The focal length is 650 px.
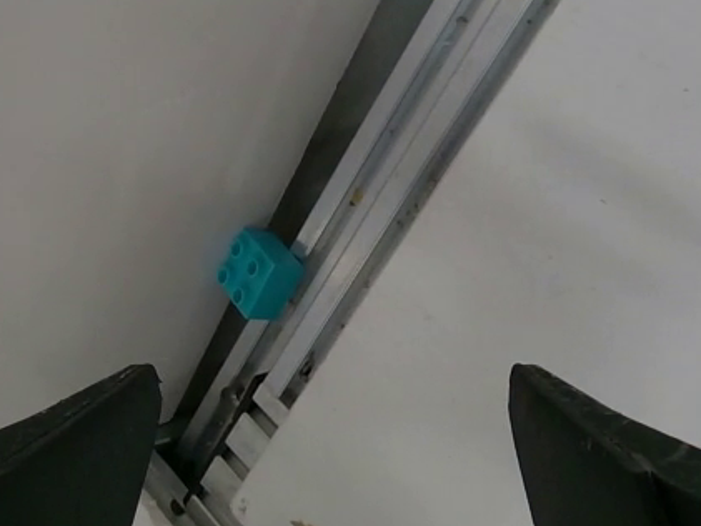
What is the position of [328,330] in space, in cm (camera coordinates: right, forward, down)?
(-0.9, 26.9, 2.8)

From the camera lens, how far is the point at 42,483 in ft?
0.308

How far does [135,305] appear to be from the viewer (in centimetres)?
29.7

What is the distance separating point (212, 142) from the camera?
0.269m

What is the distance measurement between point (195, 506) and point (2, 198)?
0.593 ft

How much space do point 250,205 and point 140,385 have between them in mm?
185

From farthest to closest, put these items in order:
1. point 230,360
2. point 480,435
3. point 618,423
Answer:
point 230,360 → point 480,435 → point 618,423

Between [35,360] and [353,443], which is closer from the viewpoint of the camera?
[353,443]

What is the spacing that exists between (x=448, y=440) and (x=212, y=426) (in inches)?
6.39

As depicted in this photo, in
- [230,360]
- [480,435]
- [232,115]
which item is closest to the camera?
[480,435]

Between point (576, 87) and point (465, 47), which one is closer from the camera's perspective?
point (576, 87)

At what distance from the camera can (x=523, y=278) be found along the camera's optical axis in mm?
209

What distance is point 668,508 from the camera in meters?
0.072

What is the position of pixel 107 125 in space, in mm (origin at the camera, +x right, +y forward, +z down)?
(-83, 225, -47)

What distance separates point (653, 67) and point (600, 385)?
94 mm

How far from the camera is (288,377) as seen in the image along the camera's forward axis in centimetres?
28.1

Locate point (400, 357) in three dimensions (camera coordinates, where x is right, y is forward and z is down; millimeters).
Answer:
(18, 234, 34)

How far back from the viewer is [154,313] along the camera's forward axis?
12.23 inches

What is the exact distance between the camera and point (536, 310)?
20.7 centimetres

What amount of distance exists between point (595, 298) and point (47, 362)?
22.1cm

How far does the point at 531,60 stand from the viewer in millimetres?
206

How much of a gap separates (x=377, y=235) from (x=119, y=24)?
11.6 centimetres
